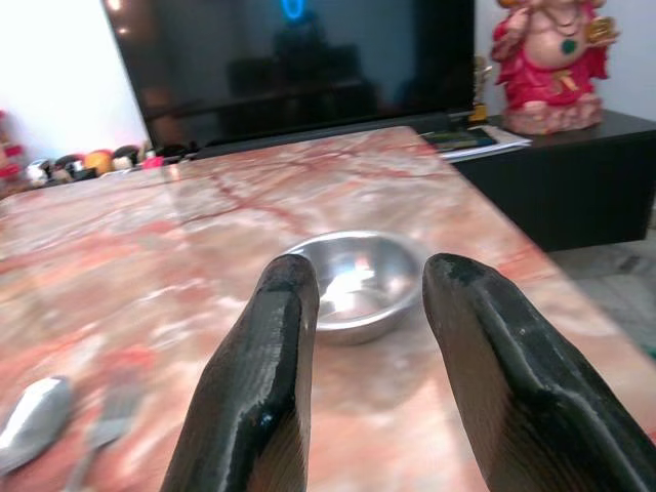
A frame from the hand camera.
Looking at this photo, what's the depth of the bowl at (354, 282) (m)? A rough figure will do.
0.34 meters
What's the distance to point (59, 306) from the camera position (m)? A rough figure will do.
0.41 meters
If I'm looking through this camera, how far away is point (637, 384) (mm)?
223 millimeters
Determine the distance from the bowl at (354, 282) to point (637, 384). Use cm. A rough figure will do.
19 centimeters
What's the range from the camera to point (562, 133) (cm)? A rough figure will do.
116 centimeters
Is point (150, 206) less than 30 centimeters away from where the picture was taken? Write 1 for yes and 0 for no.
0
